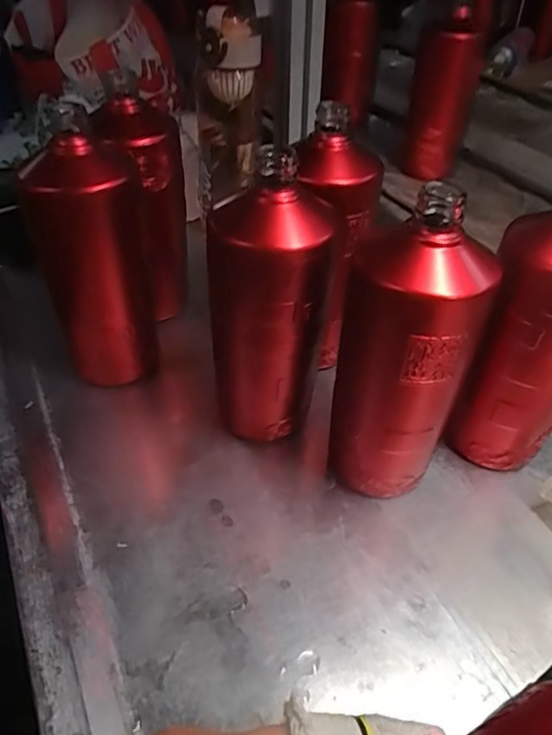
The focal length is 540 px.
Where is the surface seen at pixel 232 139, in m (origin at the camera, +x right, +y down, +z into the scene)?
(-0.056, -0.294, 0.701)

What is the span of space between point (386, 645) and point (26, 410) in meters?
0.32

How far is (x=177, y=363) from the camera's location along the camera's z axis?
0.51 metres

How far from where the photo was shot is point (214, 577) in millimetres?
347

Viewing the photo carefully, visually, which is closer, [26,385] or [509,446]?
[509,446]

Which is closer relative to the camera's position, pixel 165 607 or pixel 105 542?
pixel 165 607

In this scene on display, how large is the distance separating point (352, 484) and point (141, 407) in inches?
7.66

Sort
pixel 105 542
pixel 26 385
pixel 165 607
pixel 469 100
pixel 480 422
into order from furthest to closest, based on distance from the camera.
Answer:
pixel 469 100
pixel 26 385
pixel 480 422
pixel 105 542
pixel 165 607

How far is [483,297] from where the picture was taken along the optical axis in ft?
0.96

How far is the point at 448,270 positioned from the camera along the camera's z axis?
30.9cm

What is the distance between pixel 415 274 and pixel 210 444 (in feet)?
0.70

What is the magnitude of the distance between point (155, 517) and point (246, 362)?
0.413ft

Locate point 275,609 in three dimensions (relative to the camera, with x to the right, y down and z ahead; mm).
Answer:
(0, 149, 334)

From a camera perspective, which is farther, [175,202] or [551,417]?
[175,202]

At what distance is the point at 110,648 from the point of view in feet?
1.02

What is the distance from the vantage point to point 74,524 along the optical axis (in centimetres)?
37.2

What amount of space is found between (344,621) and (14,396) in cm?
31.9

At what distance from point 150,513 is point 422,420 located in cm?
19.9

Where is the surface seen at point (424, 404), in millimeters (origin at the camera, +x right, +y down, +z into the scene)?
(94, 24, 345)

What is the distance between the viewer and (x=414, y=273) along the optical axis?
0.32 meters

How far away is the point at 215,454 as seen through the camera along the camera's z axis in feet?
1.41

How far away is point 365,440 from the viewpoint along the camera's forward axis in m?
0.37

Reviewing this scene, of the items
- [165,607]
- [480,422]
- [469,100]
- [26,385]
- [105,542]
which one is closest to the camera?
[165,607]
